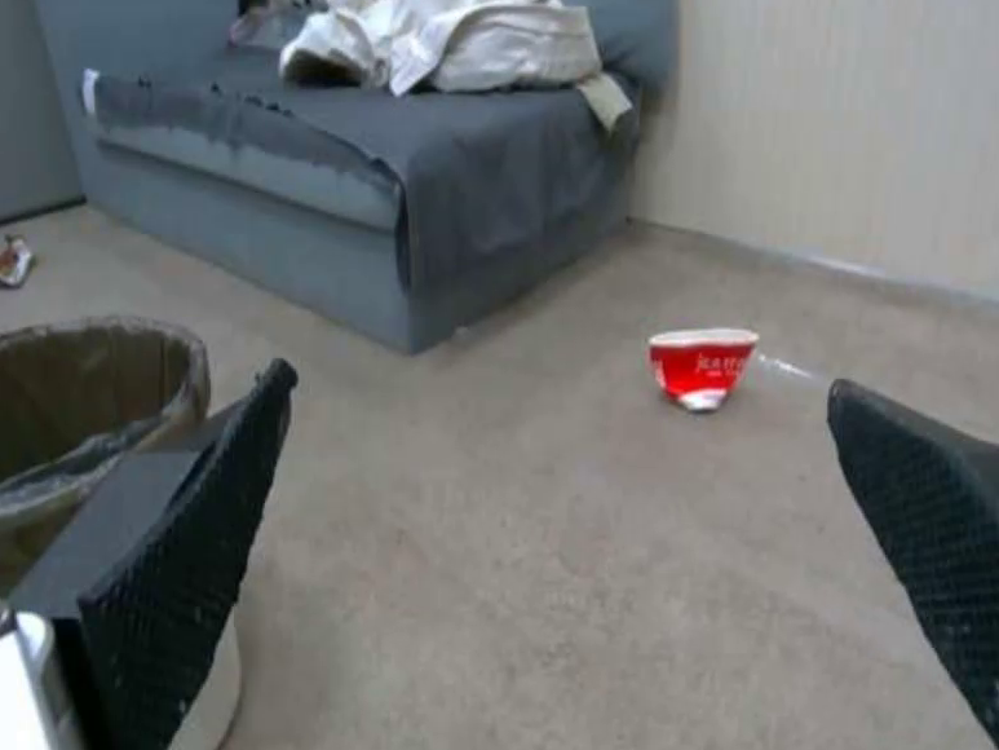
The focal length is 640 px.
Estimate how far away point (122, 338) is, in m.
0.550
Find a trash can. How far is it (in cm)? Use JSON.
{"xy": [10, 424], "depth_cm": 54.5}
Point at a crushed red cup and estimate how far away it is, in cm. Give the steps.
Position in the image: (695, 362)
Edges: (654, 370), (743, 370)
Span in pixels = 743 - 654 = 89 px
Physical span ≈ 13.0 cm
Depth = focal length · physical span / span in pixels = 640 · 13.0 / 89 = 93.5 cm
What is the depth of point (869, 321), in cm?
114.0
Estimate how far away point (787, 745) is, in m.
0.531
